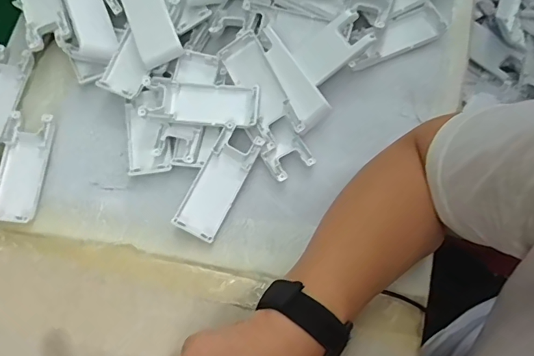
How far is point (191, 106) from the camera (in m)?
0.41
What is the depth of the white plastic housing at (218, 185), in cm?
40.8
